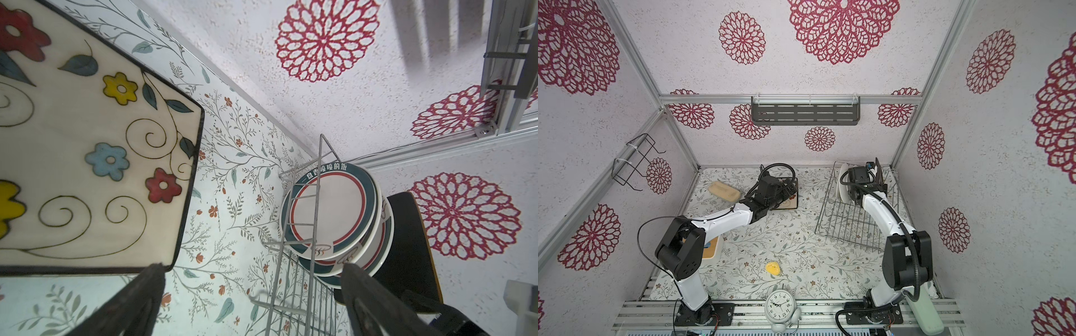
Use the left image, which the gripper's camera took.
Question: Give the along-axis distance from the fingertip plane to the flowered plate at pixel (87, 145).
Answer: 11.3 centimetres.

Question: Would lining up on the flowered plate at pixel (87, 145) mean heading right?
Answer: No.

